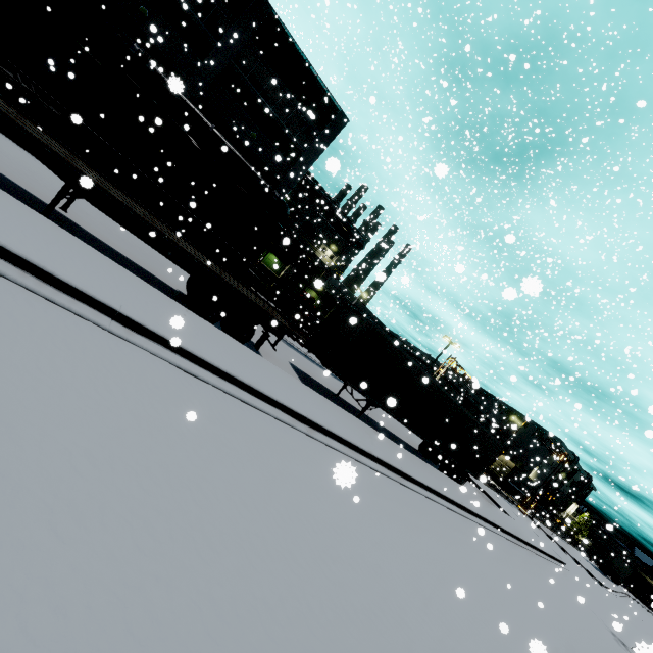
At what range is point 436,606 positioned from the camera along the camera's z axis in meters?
5.61

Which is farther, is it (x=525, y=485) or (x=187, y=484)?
(x=525, y=485)

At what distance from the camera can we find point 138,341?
5762mm

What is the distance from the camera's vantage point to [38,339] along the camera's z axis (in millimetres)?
4074

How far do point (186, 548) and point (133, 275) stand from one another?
22.6 feet

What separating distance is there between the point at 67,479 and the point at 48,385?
50.0 inches

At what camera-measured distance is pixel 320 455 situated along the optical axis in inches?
305

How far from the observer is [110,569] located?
249cm

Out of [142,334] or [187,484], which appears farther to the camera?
[142,334]

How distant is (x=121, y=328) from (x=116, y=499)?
3.58 metres

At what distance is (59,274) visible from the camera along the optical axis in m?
5.24

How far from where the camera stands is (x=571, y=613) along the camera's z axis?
1290 cm

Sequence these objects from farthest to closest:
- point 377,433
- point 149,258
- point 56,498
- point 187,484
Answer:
point 377,433 > point 149,258 > point 187,484 > point 56,498

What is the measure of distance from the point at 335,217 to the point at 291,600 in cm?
4327

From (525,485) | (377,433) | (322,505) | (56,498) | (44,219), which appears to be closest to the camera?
(56,498)

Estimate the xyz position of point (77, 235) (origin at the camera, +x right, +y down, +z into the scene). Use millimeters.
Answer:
(-7026, -2572, 9195)

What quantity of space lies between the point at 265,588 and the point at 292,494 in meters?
1.96

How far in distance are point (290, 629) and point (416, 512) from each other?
287 inches

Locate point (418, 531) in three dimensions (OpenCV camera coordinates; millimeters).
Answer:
(2320, 5140, 8203)

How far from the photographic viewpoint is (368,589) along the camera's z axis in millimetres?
4633

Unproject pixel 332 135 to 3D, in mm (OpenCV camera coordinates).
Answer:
(426, -14511, 24766)

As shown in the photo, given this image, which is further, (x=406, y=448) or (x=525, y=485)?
(x=525, y=485)

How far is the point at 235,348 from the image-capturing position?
9.14m
